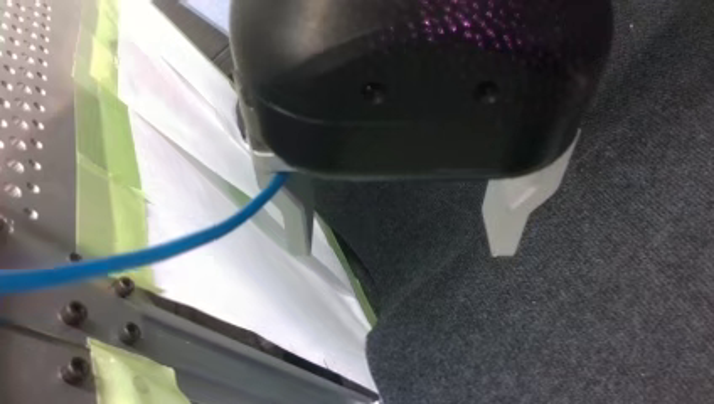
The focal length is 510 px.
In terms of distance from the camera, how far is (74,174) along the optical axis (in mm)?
298

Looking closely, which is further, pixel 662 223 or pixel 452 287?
pixel 452 287

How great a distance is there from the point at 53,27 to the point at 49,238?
242 mm

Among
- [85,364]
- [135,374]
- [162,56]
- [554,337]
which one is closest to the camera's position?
[85,364]

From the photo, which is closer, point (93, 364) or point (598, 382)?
point (93, 364)

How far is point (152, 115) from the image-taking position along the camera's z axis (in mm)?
470

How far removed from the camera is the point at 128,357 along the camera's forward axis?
23.7 centimetres

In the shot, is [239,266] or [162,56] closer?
[239,266]

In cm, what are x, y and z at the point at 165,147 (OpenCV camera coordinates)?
(-17.0, -6.1, 44.3)

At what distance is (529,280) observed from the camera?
503 mm

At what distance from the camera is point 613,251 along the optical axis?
0.47m

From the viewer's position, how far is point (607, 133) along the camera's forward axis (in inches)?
21.31

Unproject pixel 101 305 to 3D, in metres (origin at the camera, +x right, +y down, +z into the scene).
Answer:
(-0.125, 0.042, 0.247)

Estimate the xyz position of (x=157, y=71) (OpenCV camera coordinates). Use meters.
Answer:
(-0.233, -0.166, 0.582)

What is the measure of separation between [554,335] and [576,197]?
0.14m

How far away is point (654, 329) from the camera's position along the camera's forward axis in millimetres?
429

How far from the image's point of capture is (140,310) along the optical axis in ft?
0.89

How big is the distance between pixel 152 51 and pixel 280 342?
0.41 m

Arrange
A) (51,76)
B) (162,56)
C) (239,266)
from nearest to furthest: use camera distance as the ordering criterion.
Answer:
(51,76)
(239,266)
(162,56)

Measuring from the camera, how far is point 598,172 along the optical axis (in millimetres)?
522

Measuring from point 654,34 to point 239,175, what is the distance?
0.50m

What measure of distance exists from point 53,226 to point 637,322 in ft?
1.43

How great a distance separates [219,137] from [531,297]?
433mm
